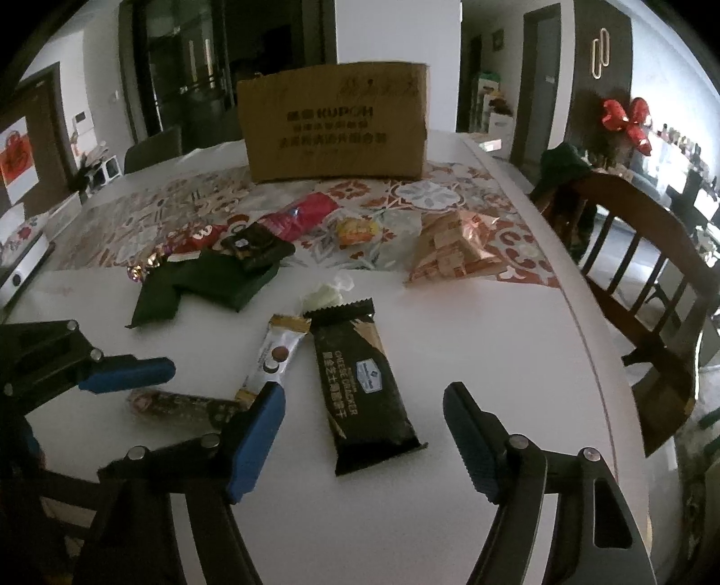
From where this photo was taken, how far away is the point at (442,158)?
39.5 centimeters
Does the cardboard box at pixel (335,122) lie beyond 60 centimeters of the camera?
no
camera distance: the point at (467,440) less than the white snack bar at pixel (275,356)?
yes
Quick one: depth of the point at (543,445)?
10.9 centimeters
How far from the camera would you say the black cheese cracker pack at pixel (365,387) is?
12.8 centimeters
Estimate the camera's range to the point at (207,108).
121.0 centimeters
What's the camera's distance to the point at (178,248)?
20.7 centimeters
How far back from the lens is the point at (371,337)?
14.8 centimeters
